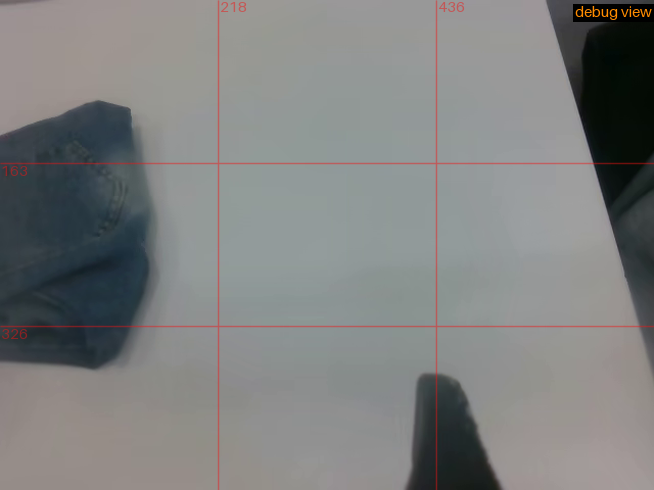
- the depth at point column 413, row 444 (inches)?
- I'd estimate 14.9 inches.
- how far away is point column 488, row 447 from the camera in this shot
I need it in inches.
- About 14.7 inches from the camera.
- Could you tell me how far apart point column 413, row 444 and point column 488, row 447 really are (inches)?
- 1.8 inches
